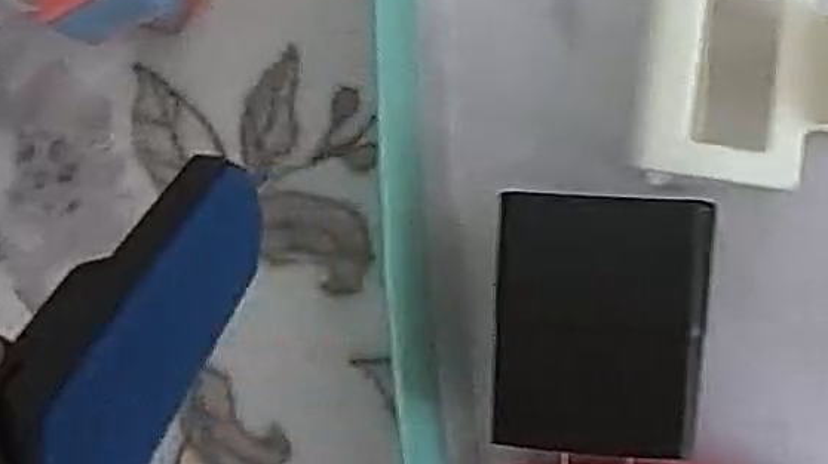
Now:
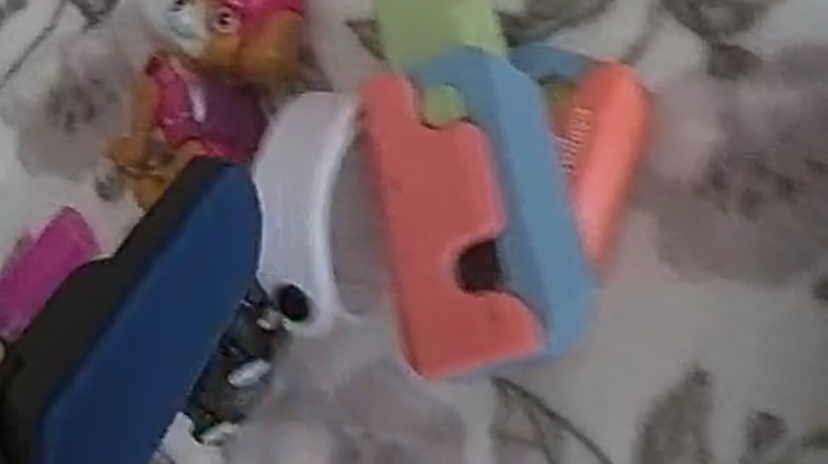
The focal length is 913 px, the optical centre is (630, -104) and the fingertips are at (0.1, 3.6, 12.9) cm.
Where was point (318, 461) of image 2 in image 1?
[5, 162]
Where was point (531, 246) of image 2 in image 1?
out of view
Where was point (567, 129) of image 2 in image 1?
out of view
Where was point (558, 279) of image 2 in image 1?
out of view
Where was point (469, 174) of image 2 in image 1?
out of view
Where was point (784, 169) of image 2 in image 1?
out of view
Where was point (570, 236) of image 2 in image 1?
out of view
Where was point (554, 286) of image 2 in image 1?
out of view
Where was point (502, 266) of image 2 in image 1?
out of view
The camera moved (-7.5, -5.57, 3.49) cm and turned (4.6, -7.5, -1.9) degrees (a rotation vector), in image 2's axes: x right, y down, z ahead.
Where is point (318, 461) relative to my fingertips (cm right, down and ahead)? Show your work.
Match in image 1: (5, 162)
Lens distortion: too large to triangulate
Estimated depth ≈ 19.1 cm
Right of the camera ≈ -8.0 cm
Down from the camera ≈ 14.5 cm
From the fingertips = (right, down, depth) - fingertips = (-8.0, 14.5, 19.1) - (0.1, 3.6, 12.9) = (-8.1, 10.9, 6.2) cm
Between the fingers? no
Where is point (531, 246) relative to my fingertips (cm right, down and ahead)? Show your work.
Match in image 1: out of view, so can't triangulate
Estimated depth ≈ 17.1 cm
Right of the camera ≈ -2.0 cm
Down from the camera ≈ 7.0 cm
From the fingertips = (right, down, depth) - fingertips = (-2.0, 7.0, 17.1) - (0.1, 3.6, 12.9) = (-2.1, 3.4, 4.2) cm
Between the fingers? no
